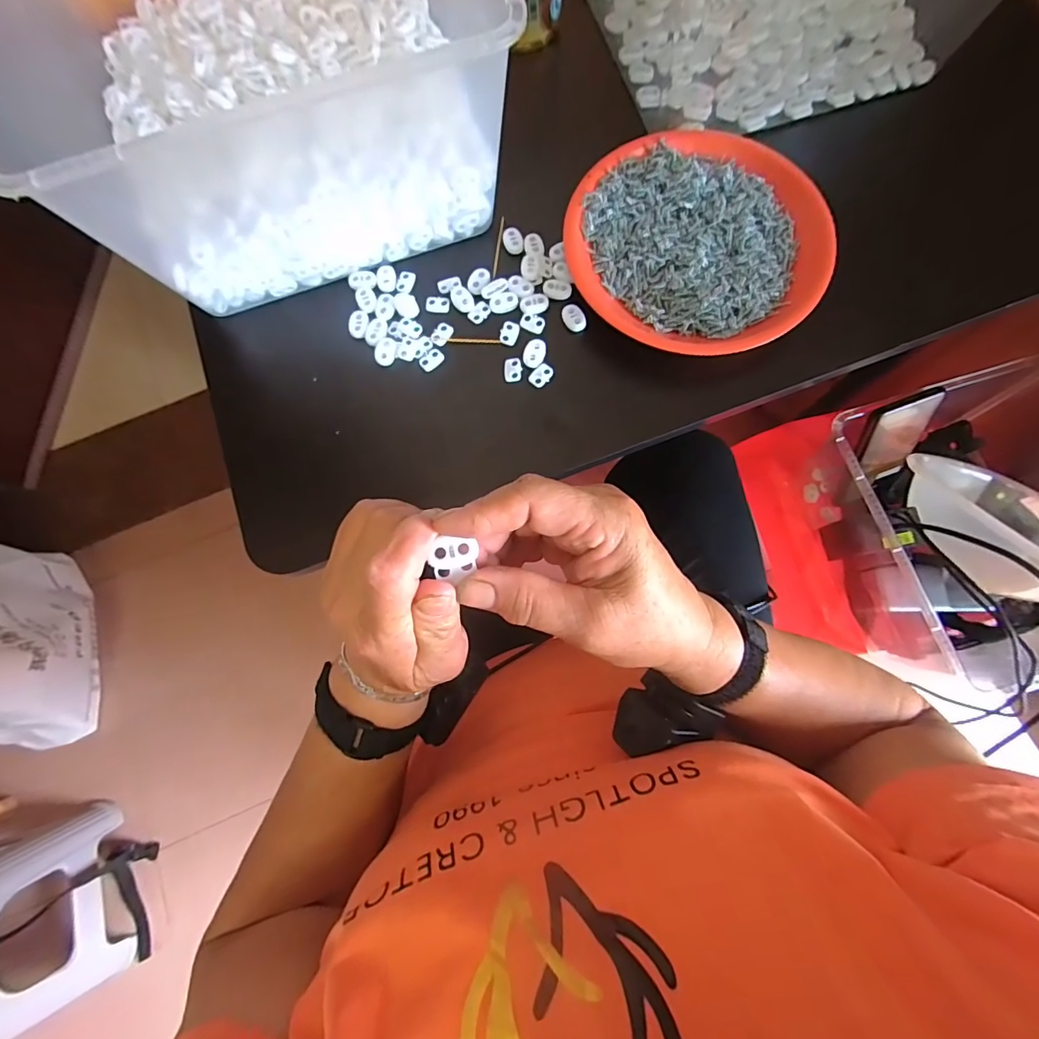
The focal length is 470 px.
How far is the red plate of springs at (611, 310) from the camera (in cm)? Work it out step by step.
Endpoints: (563, 242), (837, 242)
Physical size ≈ 21.0 cm
Apparent size = 837 - 563 = 274 px
Distance = focal length · physical size / apparent size = 470 · 21.0 / 274 = 36.0 cm
